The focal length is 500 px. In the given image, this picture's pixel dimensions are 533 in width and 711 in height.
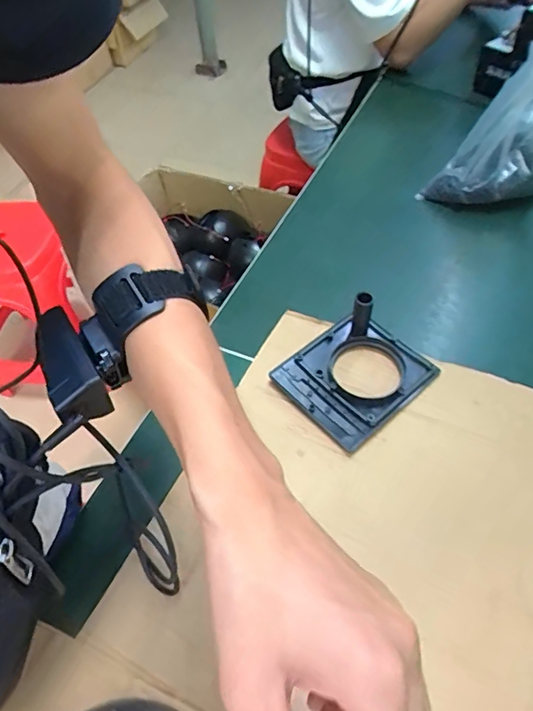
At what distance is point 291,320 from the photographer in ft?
1.954

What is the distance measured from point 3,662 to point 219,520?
0.225 meters

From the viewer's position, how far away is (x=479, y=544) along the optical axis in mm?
432

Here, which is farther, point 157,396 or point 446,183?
point 446,183

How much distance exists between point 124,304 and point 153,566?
0.263 metres

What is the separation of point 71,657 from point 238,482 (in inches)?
11.23

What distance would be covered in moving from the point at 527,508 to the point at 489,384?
129mm

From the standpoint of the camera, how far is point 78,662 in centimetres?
39.8

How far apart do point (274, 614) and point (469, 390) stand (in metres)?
0.377

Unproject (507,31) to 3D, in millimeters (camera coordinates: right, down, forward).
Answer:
(416, -559, 846)

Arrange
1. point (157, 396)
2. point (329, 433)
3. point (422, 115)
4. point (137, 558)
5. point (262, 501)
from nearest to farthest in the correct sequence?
point (262, 501) < point (157, 396) < point (137, 558) < point (329, 433) < point (422, 115)

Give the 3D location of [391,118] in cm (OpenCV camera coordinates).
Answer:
(26.9, -51.2, 106.1)

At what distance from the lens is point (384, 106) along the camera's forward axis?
106.4 cm

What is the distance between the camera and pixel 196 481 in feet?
0.759

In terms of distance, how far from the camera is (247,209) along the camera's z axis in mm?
1229

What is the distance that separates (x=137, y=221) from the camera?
0.290m

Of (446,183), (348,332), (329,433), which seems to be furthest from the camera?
(446,183)

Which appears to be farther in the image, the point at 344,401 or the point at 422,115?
the point at 422,115

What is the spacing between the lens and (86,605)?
46.4 centimetres

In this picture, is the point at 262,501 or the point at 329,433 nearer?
the point at 262,501

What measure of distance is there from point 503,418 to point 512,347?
0.090 meters

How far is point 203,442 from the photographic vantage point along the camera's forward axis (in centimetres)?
23.7

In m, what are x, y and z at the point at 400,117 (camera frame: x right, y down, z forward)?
(0.282, -0.501, 1.036)
